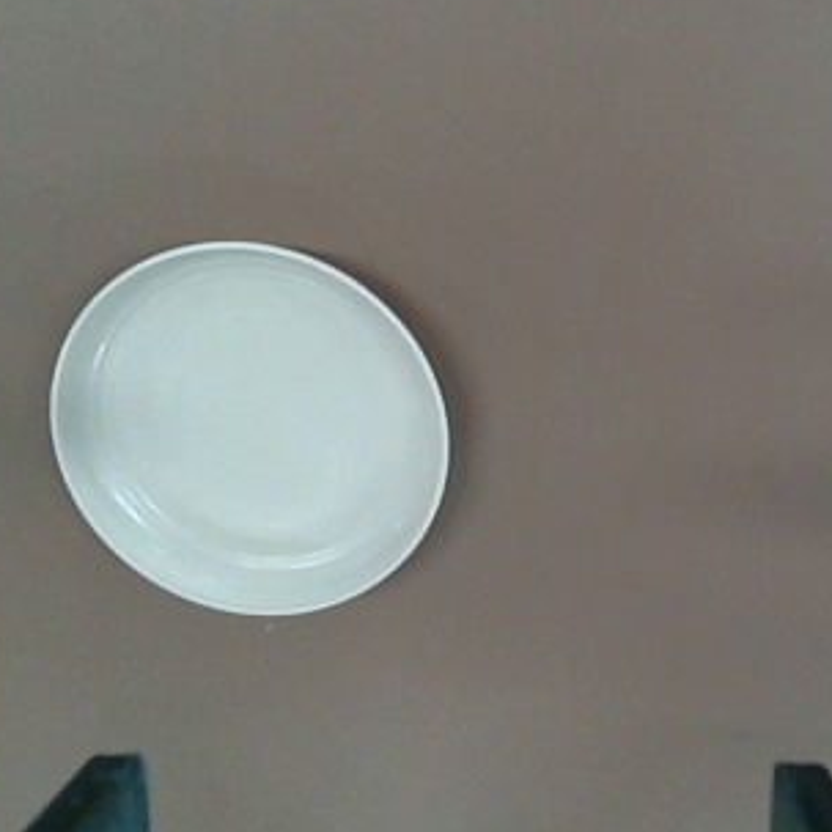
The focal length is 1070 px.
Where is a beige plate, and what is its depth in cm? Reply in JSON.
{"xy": [253, 429], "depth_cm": 54.5}
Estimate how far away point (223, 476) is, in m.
0.56
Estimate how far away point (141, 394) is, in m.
0.54
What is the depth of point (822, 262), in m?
0.51
